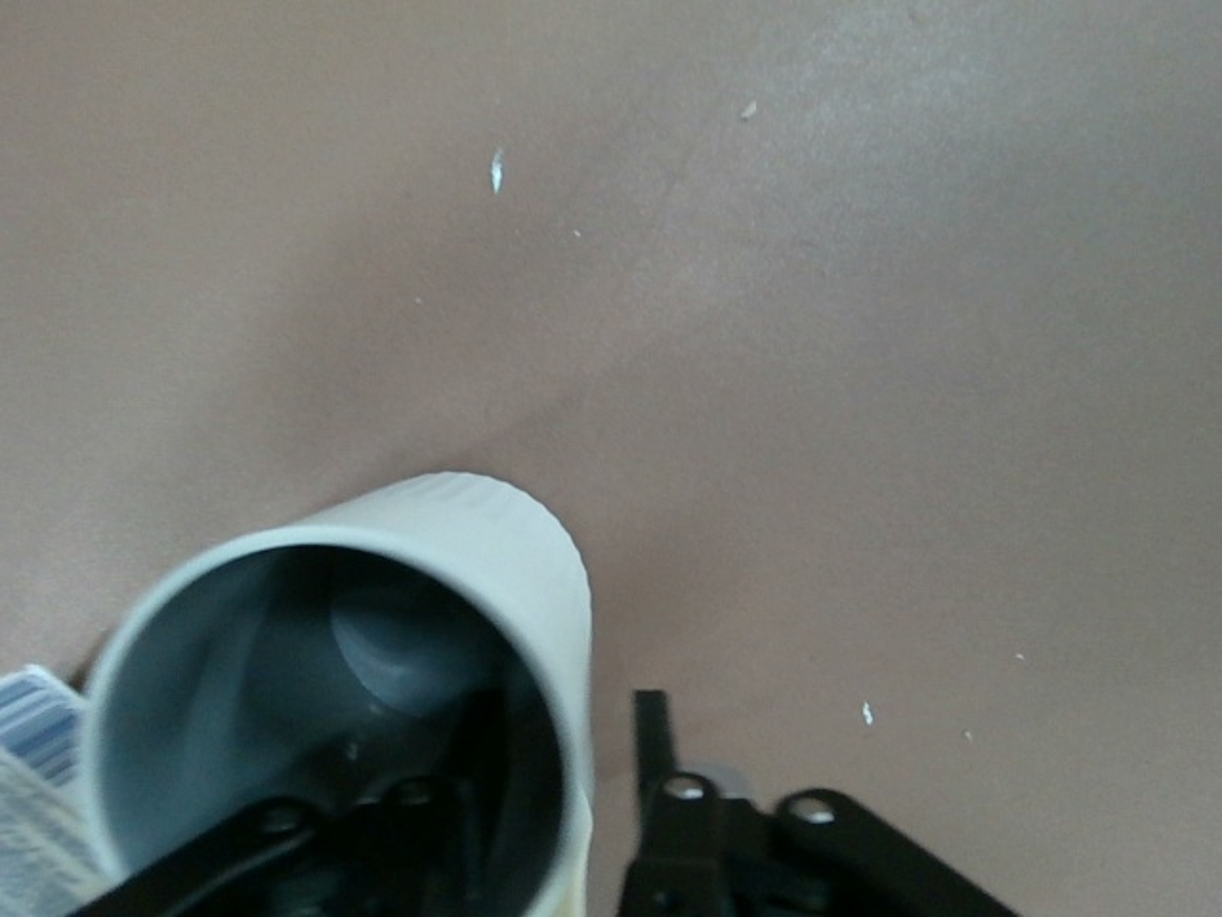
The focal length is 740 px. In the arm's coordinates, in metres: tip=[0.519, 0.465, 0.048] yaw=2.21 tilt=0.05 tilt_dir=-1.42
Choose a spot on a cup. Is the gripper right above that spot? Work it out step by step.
Cup: pixel (354, 681)
Going straight down, the gripper lands at: (566, 730)
Offset right in the image ≈ -0.063 m
Offset up in the image ≈ -0.003 m
Image right, in the arm's axes = (cos(yaw), sin(yaw)) = (cos(2.21), sin(2.21)) = (-0.597, 0.803)
Image up, in the arm's axes = (-sin(yaw), cos(yaw)) = (-0.803, -0.597)
Move = offset right * image right + offset up * image up = -0.063 * (-0.597, 0.803) + (-0.003) * (-0.803, -0.597) = (0.040, -0.049) m
Target = tip + move = (0.519, 0.465) + (0.040, -0.049) = (0.559, 0.416) m
Distance to move = sqrt(0.040^2 + (-0.049)^2) = 0.063 m
Lined up (within 0.02 m)? 0.063 >= 0.02, so no
